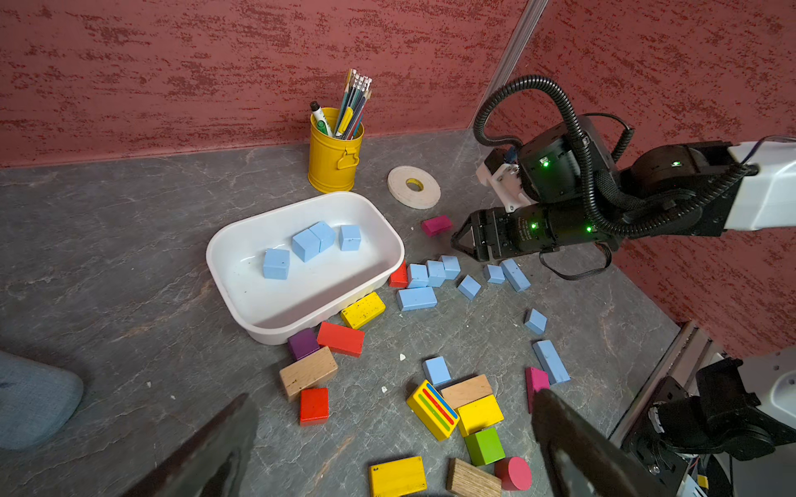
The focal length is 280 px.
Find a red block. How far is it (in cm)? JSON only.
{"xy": [344, 340], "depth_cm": 36.9}
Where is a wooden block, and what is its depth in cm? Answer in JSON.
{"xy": [311, 371], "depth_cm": 32.3}
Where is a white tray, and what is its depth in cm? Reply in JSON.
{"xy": [275, 307], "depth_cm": 38.2}
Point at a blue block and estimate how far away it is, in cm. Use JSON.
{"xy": [548, 358], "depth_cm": 44.1}
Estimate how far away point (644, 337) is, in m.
0.550
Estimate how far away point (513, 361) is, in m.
0.437
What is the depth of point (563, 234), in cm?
31.7
